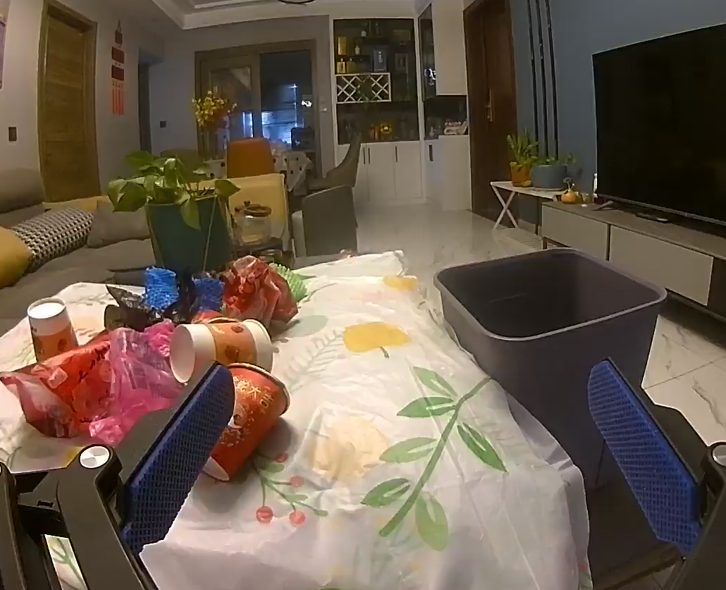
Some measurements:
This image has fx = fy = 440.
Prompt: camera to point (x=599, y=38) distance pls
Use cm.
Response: Estimated at 196.1 centimeters.

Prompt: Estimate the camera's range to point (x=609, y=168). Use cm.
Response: 199.2 centimeters.

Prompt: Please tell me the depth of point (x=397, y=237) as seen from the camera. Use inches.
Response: About 139.4 inches.

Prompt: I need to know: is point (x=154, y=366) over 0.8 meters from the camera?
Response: no

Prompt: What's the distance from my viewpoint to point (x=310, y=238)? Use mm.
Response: I'd estimate 2322 millimeters.

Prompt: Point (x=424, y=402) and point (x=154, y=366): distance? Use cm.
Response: Estimated: 24.3 centimeters.

